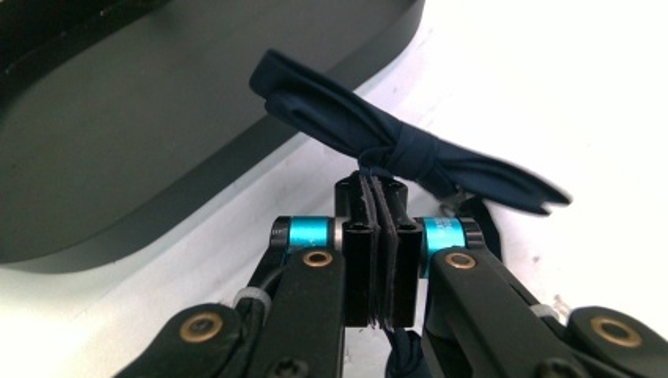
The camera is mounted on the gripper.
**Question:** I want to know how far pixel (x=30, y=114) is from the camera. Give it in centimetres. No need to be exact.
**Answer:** 19cm or so.

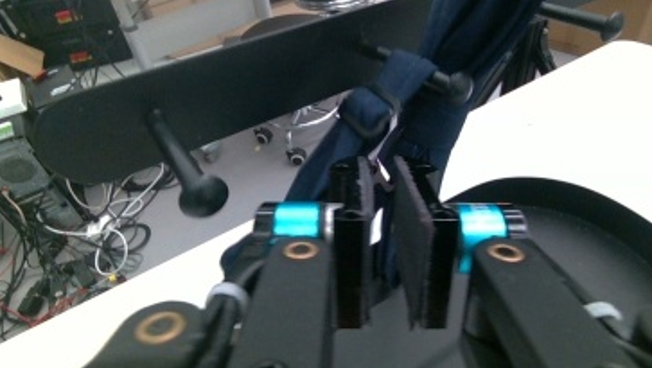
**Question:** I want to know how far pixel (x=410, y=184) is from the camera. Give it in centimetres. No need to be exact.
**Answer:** 9cm or so.

